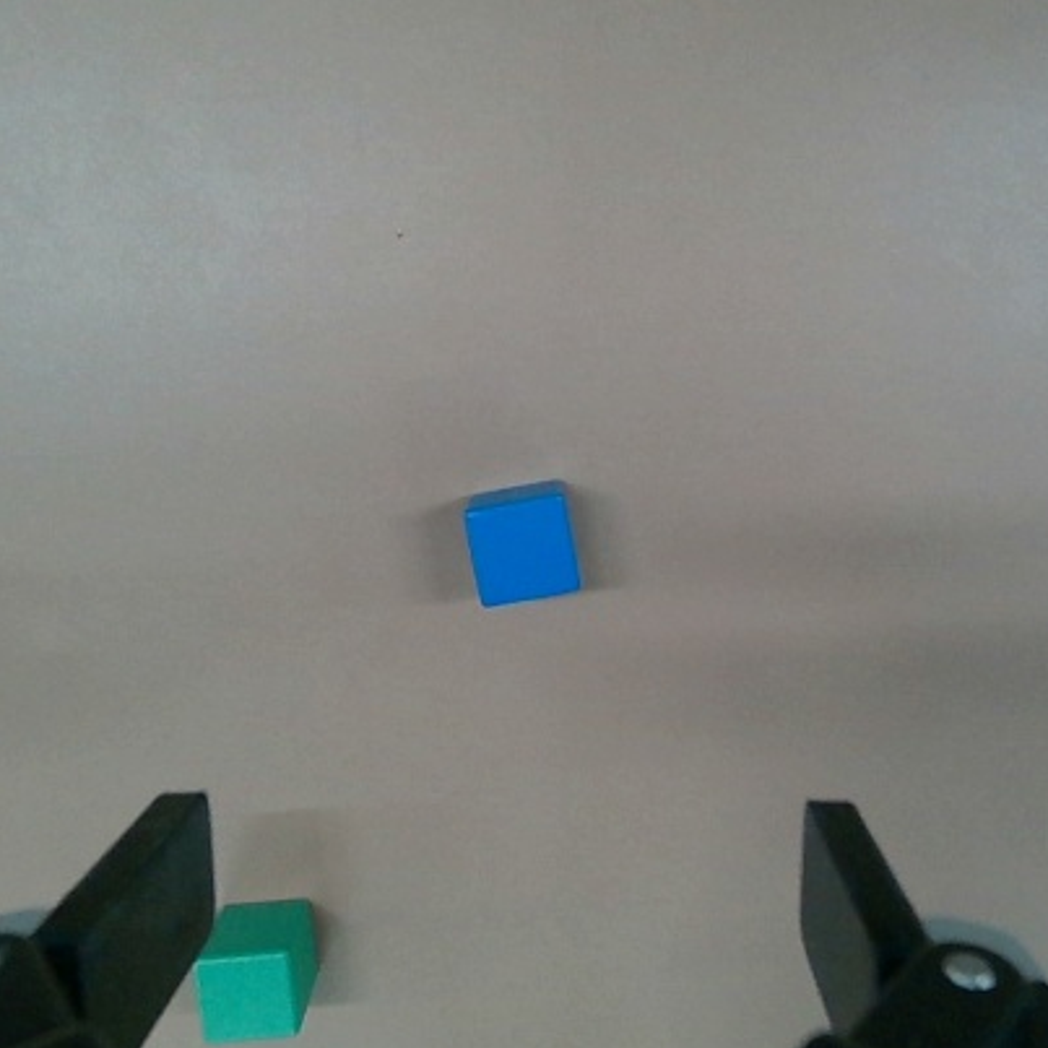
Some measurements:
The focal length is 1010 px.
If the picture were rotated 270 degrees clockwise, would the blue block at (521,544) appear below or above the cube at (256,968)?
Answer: above
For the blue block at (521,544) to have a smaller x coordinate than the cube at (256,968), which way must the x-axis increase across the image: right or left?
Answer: left
